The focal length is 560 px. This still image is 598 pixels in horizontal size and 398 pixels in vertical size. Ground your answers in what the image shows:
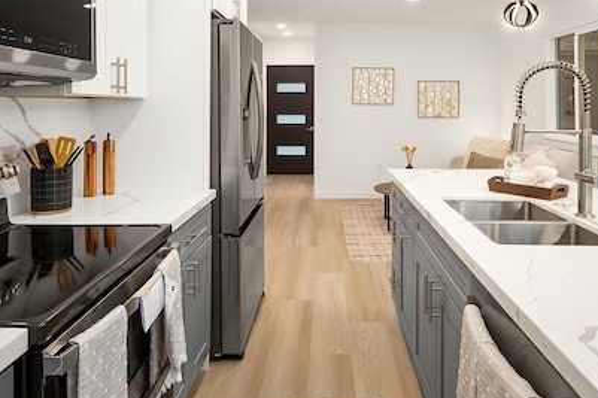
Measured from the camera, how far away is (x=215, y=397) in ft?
8.31

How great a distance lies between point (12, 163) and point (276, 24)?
6.30 meters

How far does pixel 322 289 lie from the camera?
4.01 metres

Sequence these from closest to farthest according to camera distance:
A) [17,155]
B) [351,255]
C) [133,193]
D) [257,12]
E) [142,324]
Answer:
[142,324] < [17,155] < [133,193] < [351,255] < [257,12]

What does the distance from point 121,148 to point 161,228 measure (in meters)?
1.05

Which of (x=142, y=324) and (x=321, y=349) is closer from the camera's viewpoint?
(x=142, y=324)

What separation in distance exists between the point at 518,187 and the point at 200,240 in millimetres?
1418

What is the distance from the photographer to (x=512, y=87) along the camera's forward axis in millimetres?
7145

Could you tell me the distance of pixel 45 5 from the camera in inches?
63.2

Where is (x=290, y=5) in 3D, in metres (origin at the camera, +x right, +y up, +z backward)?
(-0.10, 2.21, -6.24)

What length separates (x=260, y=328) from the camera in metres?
3.29

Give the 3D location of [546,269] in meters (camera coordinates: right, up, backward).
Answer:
(0.59, -0.16, -1.32)

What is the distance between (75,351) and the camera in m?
1.13

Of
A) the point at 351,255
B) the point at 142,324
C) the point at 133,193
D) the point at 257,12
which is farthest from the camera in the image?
the point at 257,12

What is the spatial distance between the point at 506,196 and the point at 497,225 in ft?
1.70

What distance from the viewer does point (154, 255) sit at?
5.83 ft

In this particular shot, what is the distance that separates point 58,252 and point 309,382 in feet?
4.79

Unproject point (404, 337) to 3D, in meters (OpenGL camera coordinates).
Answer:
(0.55, -0.72, -2.96)

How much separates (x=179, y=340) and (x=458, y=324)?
87cm

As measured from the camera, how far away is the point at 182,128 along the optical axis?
273 centimetres

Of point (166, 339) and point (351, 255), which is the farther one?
point (351, 255)

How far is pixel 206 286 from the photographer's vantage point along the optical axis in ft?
8.59

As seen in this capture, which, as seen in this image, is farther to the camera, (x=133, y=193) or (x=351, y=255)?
(x=351, y=255)
